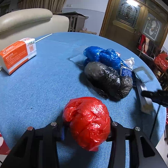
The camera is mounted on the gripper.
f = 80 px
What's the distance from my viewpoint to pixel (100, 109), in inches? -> 3.2
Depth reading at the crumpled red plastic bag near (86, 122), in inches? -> 2.6
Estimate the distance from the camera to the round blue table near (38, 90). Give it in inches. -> 6.1
